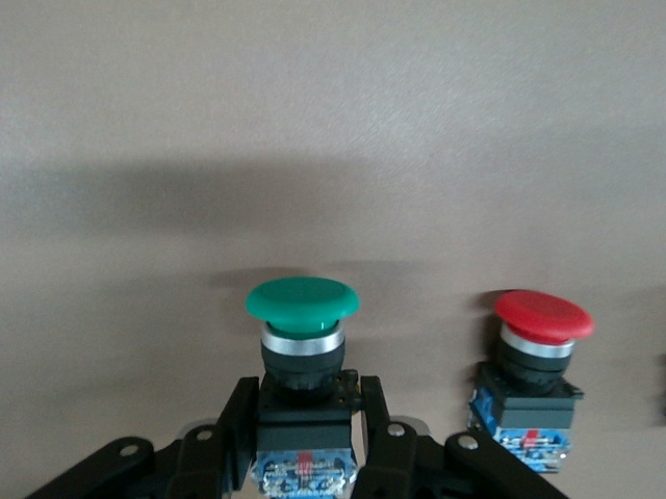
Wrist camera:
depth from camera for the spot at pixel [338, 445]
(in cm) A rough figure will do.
13 centimetres, roughly.

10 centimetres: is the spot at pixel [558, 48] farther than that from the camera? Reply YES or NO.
YES

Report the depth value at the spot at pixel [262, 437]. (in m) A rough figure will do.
0.13 metres.

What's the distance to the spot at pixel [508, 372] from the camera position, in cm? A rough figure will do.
17 centimetres.

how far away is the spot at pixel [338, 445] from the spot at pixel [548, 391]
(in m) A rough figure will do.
The distance is about 0.10 metres.

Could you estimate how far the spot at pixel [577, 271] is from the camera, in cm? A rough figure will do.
Depth: 19 centimetres.

